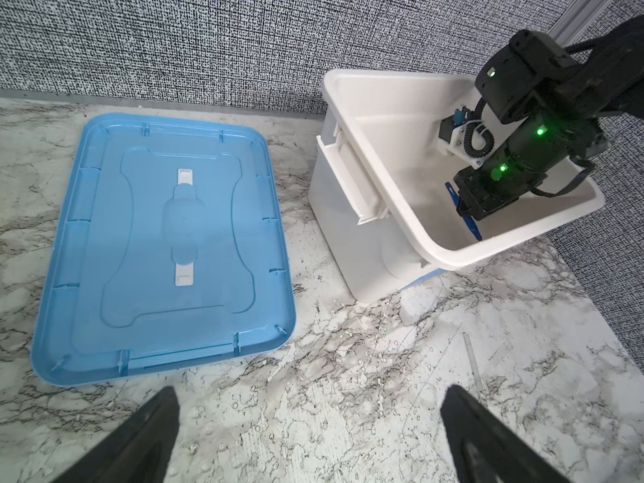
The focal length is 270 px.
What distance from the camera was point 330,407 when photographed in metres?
0.295

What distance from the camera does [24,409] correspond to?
0.216m

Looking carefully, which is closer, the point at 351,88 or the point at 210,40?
the point at 351,88

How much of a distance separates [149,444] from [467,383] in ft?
1.298

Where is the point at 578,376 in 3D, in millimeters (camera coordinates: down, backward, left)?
(196, -430, -396)

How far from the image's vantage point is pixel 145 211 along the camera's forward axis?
0.328 metres

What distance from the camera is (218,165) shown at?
399 millimetres

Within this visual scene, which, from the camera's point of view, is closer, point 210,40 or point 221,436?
point 221,436

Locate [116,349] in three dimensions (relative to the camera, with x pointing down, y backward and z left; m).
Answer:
(0.099, -0.253, 0.201)

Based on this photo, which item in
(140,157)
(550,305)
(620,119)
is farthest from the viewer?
(620,119)

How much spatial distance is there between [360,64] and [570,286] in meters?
0.563

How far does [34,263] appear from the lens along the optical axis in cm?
26.9

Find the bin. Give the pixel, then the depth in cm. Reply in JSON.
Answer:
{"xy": [372, 77], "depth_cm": 32.2}

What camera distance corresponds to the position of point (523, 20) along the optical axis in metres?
0.562

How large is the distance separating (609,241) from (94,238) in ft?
2.858

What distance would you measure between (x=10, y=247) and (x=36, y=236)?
2.3cm

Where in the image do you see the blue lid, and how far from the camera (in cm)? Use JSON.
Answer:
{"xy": [162, 234], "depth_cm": 32.1}

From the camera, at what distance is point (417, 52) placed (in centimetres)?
55.0

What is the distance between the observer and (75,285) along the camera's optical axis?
266mm
